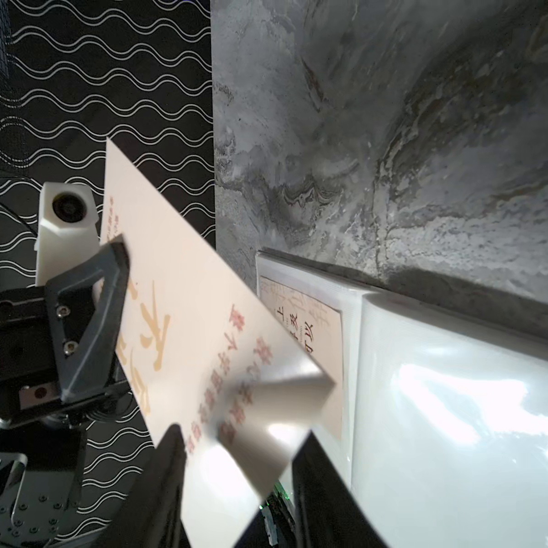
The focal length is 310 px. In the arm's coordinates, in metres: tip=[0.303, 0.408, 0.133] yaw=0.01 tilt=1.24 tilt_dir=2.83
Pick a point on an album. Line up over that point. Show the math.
Album: pixel (478, 427)
Going straight down, the gripper lands at: (241, 443)
Error right in the picture ≈ 0.005 m
Error up in the picture ≈ -0.014 m (measured in the arm's xy plane; from this camera angle, the point appears above the landing spot)
Picture right, in the arm's axes = (cos(yaw), sin(yaw)) = (cos(0.01), sin(0.01)) = (1.000, 0.010)
Picture up, in the arm's axes = (-sin(yaw), cos(yaw)) = (-0.010, 1.000)
Move = error right * picture right + error up * picture up = 0.005 * (1.000, 0.010) + (-0.014) * (-0.010, 1.000) = (0.005, -0.014) m
Goal = tip + move = (0.303, 0.408) + (0.005, -0.014) = (0.308, 0.394) m
Distance to move = sqrt(0.005^2 + (-0.014)^2) = 0.015 m
Lined up already (within 0.02 m)? 0.015 < 0.02, so yes
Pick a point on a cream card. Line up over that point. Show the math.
Cream card: pixel (194, 309)
Going straight down, the gripper lands at: (241, 443)
Error right in the picture ≈ -0.017 m
Error up in the picture ≈ 0.037 m
Picture right, in the arm's axes = (cos(yaw), sin(yaw)) = (cos(0.01), sin(0.01)) = (1.000, 0.010)
Picture up, in the arm's axes = (-sin(yaw), cos(yaw)) = (-0.010, 1.000)
Move = error right * picture right + error up * picture up = -0.017 * (1.000, 0.010) + 0.037 * (-0.010, 1.000) = (-0.017, 0.037) m
Goal = tip + move = (0.303, 0.408) + (-0.017, 0.037) = (0.286, 0.445) m
Distance to move = sqrt((-0.017)^2 + 0.037^2) = 0.041 m
Lined up already (within 0.02 m)? 0.041 >= 0.02, so no
